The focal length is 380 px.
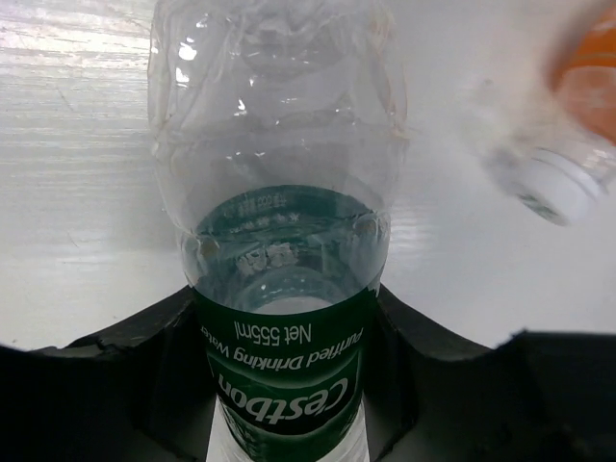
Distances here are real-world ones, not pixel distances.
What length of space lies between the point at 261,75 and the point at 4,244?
119 millimetres

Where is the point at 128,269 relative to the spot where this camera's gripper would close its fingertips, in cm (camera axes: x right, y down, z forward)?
(-7.1, -0.2, 1.2)

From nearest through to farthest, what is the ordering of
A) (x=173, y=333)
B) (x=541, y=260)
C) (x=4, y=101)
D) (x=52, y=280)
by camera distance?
(x=173, y=333) < (x=4, y=101) < (x=52, y=280) < (x=541, y=260)

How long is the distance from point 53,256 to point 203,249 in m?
0.090

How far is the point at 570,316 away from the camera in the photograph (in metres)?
0.240

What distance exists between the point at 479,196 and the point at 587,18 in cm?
8.5

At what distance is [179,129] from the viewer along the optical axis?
14.3 centimetres

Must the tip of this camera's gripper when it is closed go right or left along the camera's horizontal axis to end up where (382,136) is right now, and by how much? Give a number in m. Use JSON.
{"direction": "right", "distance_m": 0.038}

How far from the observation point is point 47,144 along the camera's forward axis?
0.135 meters

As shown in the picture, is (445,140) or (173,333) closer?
(173,333)

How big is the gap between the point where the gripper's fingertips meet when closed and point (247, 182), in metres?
0.043

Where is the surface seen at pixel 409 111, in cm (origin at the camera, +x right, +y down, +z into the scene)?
(4.3, -5.2, 15.9)

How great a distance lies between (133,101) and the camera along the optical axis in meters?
0.135

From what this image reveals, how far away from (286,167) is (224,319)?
0.083 m

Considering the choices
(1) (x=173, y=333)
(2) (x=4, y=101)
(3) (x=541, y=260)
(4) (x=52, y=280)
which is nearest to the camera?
(1) (x=173, y=333)

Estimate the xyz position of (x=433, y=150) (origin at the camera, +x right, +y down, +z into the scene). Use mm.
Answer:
(56, -38, 169)

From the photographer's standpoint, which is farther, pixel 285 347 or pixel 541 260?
pixel 541 260

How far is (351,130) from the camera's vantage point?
0.157 metres

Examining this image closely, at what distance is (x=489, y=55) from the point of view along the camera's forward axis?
0.513ft

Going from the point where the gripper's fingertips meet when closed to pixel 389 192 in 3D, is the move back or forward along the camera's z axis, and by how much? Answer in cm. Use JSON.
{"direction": "forward", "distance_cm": 2.4}

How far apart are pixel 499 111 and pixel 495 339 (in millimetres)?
140

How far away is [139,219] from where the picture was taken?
0.153 m

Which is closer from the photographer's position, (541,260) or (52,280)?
(52,280)

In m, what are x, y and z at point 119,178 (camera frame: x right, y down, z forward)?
(-0.073, -0.022, 0.145)

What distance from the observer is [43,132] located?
5.22 inches

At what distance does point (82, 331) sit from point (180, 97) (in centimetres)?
11.3

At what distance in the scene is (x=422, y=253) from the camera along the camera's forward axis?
0.192m
